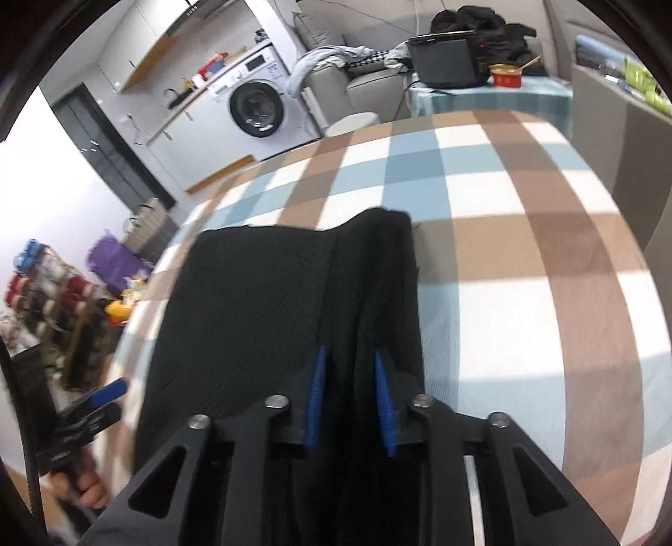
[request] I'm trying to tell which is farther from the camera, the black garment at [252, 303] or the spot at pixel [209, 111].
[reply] The spot at pixel [209, 111]
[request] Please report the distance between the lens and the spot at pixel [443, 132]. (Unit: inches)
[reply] 12.2in
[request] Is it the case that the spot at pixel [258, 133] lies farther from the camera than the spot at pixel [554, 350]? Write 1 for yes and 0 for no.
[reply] 1
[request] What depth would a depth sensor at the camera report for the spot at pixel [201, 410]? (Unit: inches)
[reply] 6.3in
